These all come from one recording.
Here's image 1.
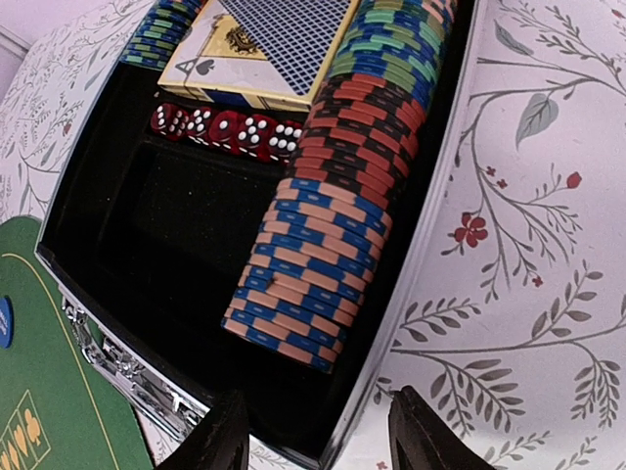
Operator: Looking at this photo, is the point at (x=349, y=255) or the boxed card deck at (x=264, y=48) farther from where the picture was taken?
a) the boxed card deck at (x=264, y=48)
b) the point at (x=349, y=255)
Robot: a
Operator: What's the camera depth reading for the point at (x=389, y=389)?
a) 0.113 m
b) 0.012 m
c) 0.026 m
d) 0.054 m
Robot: a
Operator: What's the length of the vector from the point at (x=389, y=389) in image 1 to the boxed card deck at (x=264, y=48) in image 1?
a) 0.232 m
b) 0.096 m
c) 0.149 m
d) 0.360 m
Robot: c
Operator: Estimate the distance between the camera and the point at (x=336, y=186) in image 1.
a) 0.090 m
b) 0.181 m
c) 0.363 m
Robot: a
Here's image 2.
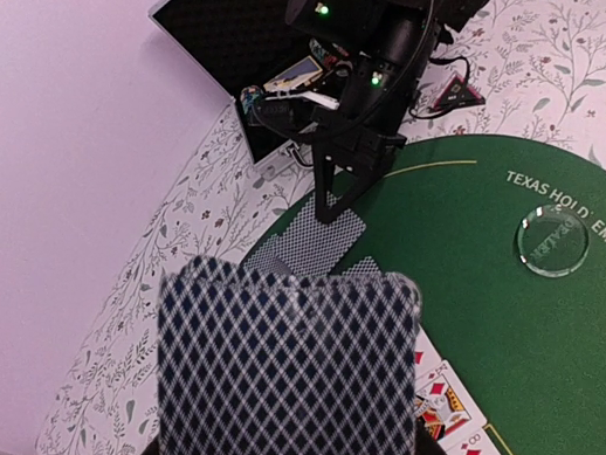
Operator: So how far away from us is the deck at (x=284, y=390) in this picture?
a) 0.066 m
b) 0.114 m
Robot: a
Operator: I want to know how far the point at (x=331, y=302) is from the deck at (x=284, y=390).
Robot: 0.018 m
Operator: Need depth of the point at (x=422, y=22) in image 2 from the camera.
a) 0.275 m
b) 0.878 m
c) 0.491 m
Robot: a
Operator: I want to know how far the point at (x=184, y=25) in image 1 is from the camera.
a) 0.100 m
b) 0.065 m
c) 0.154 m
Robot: c
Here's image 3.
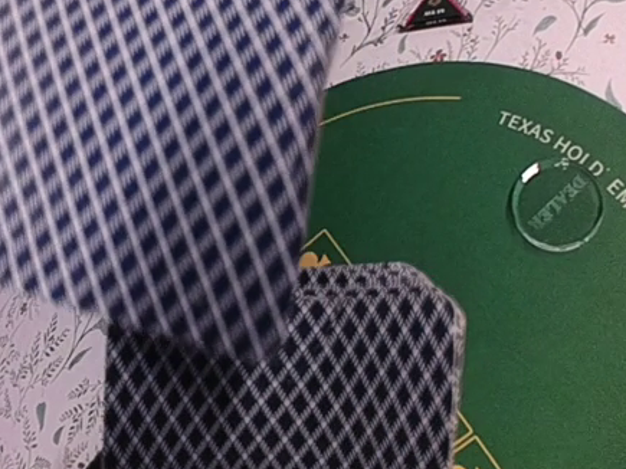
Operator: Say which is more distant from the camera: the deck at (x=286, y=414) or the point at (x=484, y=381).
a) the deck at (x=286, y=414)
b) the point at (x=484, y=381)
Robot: b
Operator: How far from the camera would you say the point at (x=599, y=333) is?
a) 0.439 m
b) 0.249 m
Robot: b
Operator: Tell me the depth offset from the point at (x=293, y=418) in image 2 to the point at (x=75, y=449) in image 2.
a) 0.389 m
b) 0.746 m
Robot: a
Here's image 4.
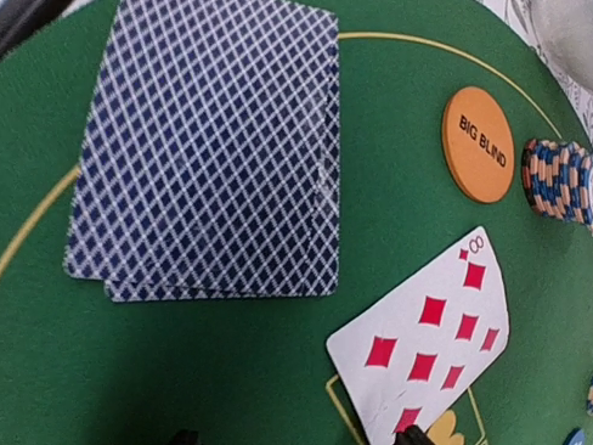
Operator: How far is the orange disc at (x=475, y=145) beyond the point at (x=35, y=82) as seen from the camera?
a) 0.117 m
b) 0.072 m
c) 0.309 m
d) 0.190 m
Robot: b
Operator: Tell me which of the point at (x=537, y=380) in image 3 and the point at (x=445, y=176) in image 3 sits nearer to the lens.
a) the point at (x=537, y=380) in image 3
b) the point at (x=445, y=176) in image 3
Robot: a
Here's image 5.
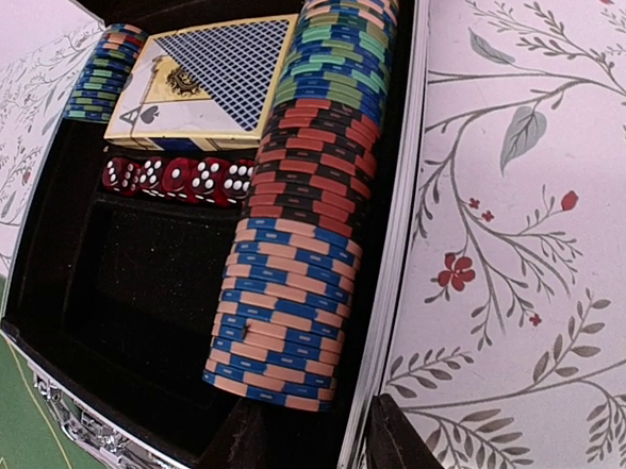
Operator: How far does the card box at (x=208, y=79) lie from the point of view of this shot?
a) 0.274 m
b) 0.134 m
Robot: b
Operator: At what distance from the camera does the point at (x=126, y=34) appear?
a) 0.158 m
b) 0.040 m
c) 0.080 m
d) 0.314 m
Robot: a
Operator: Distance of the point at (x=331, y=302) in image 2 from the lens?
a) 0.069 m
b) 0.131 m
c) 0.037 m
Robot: a
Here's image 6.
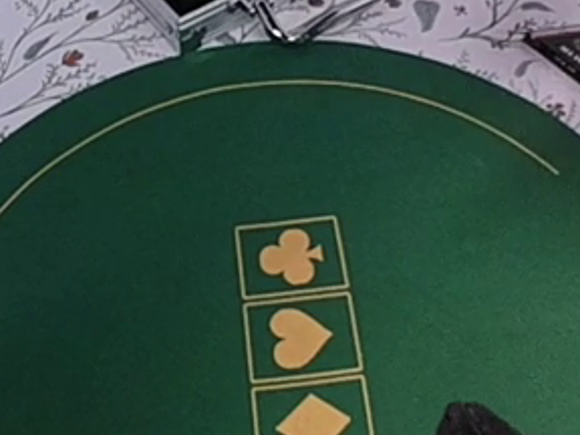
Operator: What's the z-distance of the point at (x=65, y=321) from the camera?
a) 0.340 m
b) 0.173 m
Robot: a
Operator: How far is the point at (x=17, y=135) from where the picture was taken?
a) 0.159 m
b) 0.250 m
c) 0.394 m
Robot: c
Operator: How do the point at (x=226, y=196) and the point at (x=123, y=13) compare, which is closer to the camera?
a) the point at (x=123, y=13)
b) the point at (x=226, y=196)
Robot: b
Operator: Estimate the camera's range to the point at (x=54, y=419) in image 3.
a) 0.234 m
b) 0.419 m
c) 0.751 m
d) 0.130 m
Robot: b
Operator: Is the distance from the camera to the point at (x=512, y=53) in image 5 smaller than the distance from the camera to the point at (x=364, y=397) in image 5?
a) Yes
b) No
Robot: b
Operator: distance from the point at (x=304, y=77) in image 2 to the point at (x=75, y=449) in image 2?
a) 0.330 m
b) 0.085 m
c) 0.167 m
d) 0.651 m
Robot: d
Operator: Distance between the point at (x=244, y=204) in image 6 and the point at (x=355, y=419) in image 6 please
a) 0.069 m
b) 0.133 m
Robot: b
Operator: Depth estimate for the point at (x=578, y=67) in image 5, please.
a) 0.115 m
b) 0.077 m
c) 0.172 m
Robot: a
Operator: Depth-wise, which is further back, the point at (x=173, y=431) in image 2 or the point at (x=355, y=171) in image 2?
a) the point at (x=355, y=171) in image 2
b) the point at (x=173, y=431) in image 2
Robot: a
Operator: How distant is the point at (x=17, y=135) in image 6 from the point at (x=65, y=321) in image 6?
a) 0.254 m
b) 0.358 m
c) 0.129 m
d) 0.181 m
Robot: c
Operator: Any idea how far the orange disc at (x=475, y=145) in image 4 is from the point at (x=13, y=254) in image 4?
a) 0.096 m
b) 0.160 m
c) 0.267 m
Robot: b
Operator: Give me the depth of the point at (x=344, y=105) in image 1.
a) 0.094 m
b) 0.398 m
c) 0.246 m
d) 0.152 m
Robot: a
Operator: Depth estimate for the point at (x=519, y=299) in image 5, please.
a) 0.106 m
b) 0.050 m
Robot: a
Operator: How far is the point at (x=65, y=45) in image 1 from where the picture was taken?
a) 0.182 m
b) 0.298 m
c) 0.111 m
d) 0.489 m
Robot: b
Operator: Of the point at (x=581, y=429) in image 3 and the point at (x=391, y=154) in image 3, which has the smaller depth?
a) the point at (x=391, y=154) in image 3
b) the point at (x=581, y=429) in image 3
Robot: b
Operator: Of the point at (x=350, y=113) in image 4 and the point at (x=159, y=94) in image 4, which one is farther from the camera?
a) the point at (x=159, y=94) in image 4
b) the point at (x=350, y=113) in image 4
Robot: b
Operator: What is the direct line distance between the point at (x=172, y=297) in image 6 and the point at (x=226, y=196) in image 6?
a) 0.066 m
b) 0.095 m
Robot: a
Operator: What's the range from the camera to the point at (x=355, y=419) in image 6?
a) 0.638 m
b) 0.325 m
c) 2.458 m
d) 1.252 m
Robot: b
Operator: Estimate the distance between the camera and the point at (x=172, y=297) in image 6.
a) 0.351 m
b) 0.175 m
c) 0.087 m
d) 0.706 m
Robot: a
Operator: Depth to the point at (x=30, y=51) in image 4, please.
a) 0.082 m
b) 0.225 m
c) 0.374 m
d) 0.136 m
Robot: a
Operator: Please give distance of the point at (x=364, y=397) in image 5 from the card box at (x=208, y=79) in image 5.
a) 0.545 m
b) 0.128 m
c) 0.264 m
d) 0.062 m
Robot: b
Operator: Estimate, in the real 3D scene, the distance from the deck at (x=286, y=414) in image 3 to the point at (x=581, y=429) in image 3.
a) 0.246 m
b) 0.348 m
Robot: a
